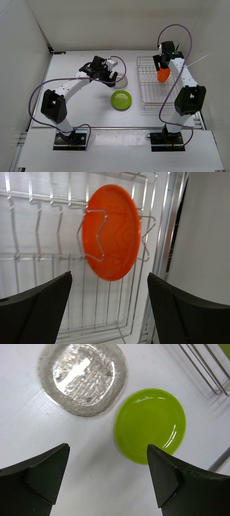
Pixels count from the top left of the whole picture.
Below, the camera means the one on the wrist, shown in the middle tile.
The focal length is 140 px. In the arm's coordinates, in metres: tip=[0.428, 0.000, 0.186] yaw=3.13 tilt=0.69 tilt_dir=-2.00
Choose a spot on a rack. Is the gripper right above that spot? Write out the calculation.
Rack: pixel (35, 258)
Spot straight below the gripper: (90, 251)
Error right in the picture ≈ -0.102 m
Error up in the picture ≈ -0.015 m
Picture right, in the arm's axes = (cos(yaw), sin(yaw)) = (cos(3.13), sin(3.13)) = (-1.000, 0.012)
Picture up, in the arm's axes = (-sin(yaw), cos(yaw)) = (-0.012, -1.000)
Move = error right × picture right + error up × picture up = -0.102 × (-1.000, 0.012) + (-0.015) × (-0.012, -1.000) = (0.102, 0.014) m
Goal = tip + move = (0.428, 0.000) + (0.102, 0.014) = (0.530, 0.014) m
Length of the move = √(0.102² + 0.014²) = 0.103 m
Lined up (within 0.02 m)? 0.103 ≥ 0.02, so no
